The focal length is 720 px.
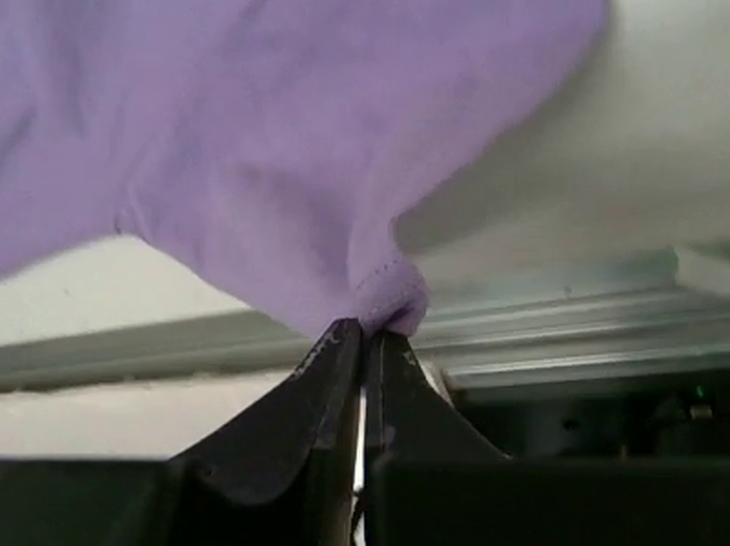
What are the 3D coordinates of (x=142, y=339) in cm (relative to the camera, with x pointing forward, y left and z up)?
(35.6, 10.9, -3.3)

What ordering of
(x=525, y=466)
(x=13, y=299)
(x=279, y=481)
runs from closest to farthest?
(x=525, y=466)
(x=279, y=481)
(x=13, y=299)

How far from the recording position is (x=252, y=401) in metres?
0.346

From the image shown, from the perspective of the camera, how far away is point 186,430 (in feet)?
1.241

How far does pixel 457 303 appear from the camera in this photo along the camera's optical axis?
0.915 ft

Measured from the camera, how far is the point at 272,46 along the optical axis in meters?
0.224

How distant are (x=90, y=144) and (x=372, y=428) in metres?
0.222

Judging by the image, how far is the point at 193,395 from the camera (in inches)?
14.12

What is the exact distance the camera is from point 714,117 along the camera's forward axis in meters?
0.204

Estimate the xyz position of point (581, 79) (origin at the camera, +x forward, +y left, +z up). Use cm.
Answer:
(21.1, -6.5, 5.9)

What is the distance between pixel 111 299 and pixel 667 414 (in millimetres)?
251

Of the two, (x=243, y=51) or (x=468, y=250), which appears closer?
(x=243, y=51)

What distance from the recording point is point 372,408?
9.7cm

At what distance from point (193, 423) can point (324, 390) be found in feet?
0.937

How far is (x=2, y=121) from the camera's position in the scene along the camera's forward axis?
28.3cm

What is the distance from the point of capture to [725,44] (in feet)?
0.629

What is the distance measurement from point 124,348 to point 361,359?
0.262m

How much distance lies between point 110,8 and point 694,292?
0.220m

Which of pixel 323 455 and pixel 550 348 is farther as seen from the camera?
pixel 550 348

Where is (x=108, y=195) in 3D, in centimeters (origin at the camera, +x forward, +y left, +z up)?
(28.8, 10.2, 3.1)

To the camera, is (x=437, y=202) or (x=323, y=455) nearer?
(x=323, y=455)

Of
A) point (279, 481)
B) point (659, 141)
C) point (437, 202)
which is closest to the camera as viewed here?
point (279, 481)

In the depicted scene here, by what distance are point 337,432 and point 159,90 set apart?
0.185 m
